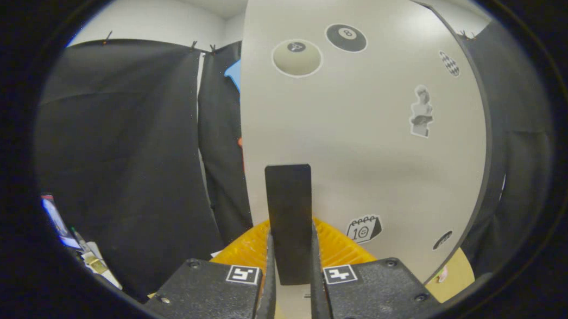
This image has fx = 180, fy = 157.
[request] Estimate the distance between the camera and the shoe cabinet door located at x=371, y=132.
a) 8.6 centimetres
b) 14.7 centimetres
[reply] b)
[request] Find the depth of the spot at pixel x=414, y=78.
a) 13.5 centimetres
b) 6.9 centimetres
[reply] a)
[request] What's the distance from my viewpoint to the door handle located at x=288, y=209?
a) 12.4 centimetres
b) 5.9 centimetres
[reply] a)
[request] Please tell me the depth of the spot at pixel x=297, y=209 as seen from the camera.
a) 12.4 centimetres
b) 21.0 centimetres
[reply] a)
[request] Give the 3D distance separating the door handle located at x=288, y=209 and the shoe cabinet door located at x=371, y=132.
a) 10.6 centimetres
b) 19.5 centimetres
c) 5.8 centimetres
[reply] a)
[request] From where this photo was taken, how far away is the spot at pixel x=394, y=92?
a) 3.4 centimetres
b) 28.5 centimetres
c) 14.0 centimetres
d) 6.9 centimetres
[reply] c)
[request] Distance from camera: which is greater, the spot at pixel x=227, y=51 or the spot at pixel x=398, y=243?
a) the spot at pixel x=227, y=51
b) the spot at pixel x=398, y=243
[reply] a)
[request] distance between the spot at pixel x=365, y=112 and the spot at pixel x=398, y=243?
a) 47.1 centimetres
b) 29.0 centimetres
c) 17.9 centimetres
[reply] c)
